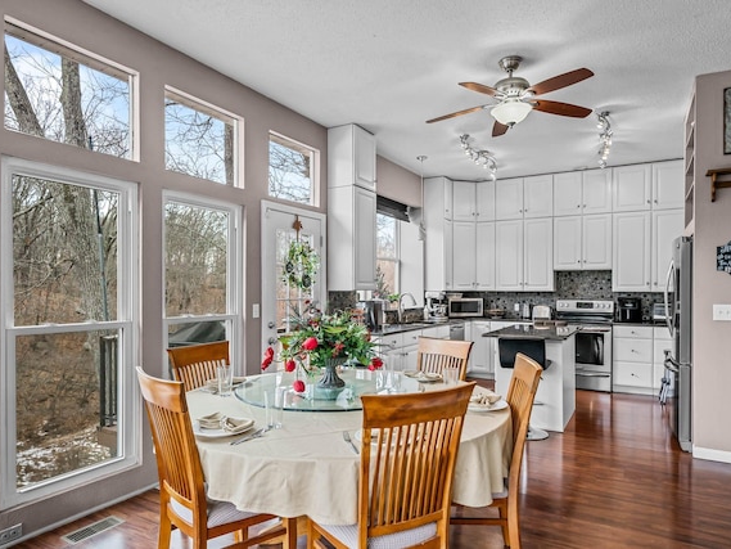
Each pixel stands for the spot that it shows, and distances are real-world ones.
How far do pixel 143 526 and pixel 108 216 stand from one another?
177 cm

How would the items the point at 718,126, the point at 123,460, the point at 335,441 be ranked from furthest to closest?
the point at 718,126
the point at 123,460
the point at 335,441

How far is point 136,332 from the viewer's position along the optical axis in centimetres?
307

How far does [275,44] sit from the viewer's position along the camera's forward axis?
322cm

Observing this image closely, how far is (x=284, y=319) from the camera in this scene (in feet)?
14.0

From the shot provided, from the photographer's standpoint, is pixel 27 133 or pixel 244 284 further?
pixel 244 284

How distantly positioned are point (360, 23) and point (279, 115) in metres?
1.50

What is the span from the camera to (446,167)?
6397 millimetres

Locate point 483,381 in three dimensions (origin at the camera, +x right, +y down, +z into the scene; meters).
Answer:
(1.58, 1.43, 6.57)

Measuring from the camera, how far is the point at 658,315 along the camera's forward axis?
5.78 m

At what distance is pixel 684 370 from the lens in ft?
12.6

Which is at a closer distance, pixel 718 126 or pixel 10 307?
pixel 10 307

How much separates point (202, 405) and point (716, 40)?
146 inches

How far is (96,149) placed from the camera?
9.58 feet

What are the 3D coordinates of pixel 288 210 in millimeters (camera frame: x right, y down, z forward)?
(-674, -563, 4325)

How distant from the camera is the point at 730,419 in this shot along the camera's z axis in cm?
354

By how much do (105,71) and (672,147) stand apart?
5469mm

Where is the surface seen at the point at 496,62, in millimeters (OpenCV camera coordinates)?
(904, -1463, 3383)

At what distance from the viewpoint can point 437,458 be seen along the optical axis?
1.68m

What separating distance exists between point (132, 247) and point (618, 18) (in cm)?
320

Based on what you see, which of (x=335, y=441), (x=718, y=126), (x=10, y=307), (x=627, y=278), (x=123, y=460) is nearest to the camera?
(x=335, y=441)

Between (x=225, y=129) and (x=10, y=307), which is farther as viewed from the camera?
(x=225, y=129)

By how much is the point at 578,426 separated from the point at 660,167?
346 cm
